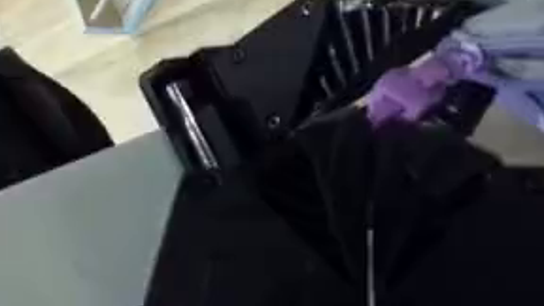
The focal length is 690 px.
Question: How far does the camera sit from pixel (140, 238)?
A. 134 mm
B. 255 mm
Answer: B.

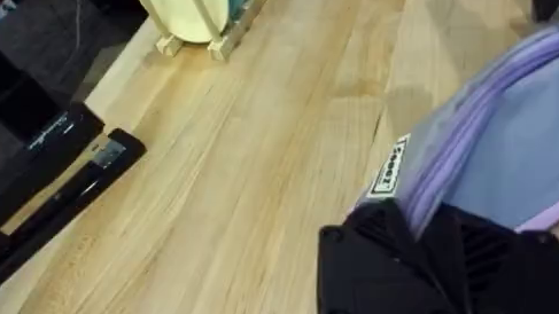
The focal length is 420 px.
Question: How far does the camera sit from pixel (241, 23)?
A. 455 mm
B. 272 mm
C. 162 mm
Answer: A.

